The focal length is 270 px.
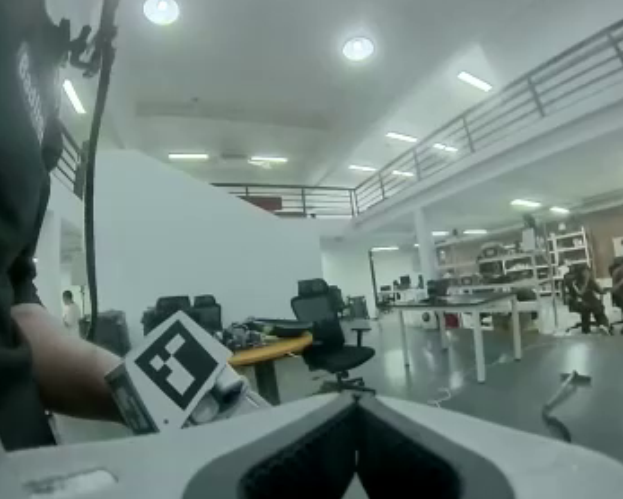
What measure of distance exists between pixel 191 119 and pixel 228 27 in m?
2.82

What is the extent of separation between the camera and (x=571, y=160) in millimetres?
2512

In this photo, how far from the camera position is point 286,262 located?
454.9 centimetres

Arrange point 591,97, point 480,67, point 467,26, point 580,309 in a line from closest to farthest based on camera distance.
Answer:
1. point 591,97
2. point 580,309
3. point 467,26
4. point 480,67

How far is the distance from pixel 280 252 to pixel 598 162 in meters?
5.16

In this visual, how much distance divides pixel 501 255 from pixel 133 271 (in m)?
5.15

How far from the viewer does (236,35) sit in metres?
3.88

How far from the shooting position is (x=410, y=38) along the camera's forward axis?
3.84m

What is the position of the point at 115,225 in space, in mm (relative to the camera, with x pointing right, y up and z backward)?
(-2763, 343, -3490)

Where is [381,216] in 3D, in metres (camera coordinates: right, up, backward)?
(1.489, 0.722, -5.618)

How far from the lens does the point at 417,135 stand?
7007 millimetres

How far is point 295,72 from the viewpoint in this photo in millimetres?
4863

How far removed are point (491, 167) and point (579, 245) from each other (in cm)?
447.8

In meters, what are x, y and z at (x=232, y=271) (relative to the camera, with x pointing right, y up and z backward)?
(-1.202, -0.336, -4.092)

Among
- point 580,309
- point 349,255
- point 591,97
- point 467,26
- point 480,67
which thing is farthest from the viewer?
point 349,255

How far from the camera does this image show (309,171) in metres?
8.97

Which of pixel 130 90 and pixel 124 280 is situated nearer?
pixel 124 280

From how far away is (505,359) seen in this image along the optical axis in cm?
219.9

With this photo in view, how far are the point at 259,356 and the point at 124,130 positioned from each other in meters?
6.74

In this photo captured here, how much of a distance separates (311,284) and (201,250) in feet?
6.85

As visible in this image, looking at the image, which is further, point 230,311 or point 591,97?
point 230,311

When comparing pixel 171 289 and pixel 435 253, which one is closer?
pixel 171 289

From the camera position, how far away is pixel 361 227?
6.27 m
